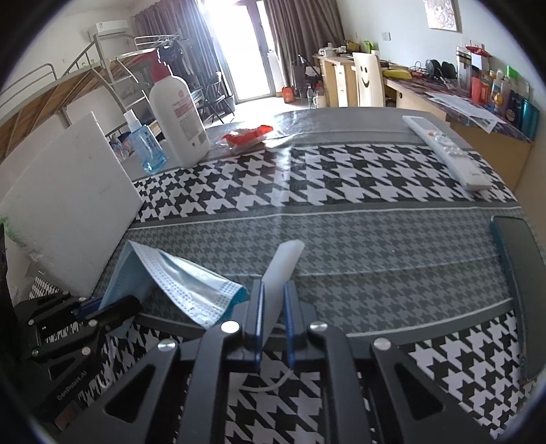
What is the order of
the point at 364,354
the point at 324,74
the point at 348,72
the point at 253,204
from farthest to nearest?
the point at 324,74 > the point at 348,72 > the point at 253,204 > the point at 364,354

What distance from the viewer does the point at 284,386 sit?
99mm

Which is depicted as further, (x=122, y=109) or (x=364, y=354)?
(x=122, y=109)

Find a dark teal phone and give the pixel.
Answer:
(522, 283)

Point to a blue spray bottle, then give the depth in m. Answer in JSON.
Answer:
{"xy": [145, 143], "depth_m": 0.303}

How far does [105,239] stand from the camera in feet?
0.645

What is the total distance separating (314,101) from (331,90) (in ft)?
1.064

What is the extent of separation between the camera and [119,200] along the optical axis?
0.216 m

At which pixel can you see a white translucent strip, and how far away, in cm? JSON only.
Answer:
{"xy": [283, 270], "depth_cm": 14.1}

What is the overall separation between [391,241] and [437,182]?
0.113 m

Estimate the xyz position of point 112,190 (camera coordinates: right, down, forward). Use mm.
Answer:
(-202, -53, 202)

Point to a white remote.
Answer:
[447, 150]

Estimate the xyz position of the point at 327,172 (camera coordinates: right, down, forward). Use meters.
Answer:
(0.058, -0.065, 0.216)

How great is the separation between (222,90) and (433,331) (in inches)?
133.63

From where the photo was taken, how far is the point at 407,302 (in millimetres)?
114

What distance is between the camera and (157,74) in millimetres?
193

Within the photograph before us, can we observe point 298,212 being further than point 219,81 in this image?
No

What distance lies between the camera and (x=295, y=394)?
9.4 cm

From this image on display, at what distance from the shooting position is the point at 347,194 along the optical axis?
18.8cm

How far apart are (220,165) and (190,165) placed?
0.192 feet

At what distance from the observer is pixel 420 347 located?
0.302ft
